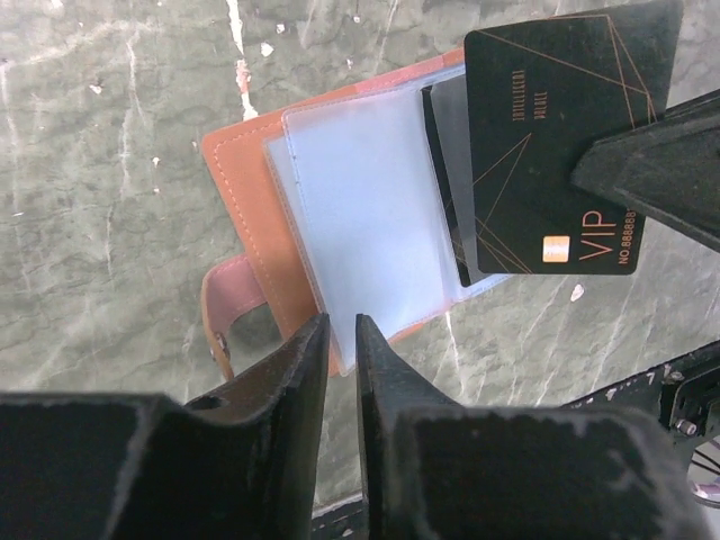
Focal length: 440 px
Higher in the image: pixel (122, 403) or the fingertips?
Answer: The fingertips.
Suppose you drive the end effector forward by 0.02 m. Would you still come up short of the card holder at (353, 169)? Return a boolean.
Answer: True
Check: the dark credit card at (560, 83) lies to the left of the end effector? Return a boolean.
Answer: False
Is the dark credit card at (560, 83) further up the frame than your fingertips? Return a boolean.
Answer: True.
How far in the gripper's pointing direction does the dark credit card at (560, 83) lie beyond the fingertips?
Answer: About 4.3 cm.
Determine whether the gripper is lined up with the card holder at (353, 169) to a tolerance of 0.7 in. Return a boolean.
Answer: False
